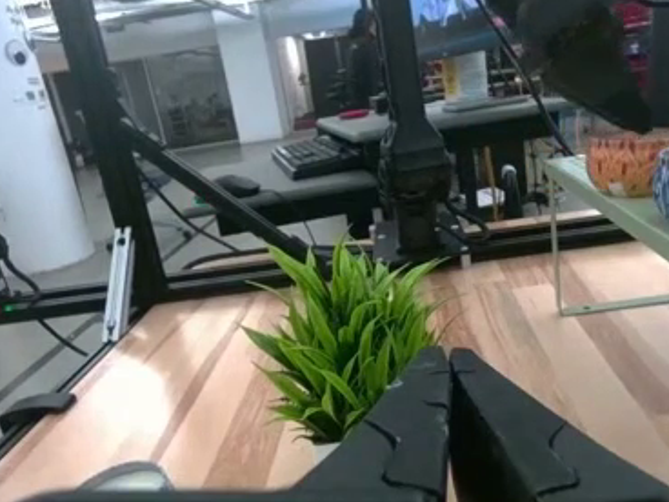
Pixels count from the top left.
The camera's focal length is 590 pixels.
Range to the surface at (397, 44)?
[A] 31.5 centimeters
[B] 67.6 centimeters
B
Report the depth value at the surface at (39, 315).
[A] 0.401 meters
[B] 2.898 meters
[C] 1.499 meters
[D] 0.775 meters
D
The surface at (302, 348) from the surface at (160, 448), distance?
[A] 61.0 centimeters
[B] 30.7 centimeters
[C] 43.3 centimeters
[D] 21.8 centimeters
D
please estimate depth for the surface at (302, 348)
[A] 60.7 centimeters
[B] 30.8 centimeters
B
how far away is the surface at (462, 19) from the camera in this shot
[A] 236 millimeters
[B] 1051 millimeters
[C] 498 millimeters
B
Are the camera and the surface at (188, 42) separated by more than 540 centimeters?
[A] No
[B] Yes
A
